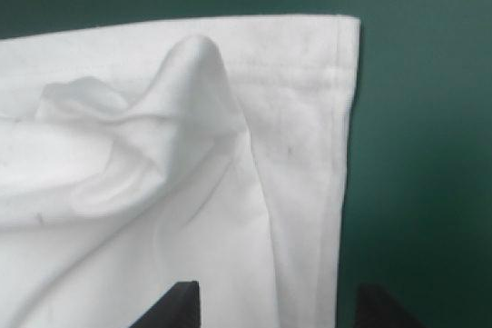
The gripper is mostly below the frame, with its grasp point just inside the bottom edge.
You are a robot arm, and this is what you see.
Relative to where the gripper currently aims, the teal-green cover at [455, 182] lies 58 mm right and 26 mm up.
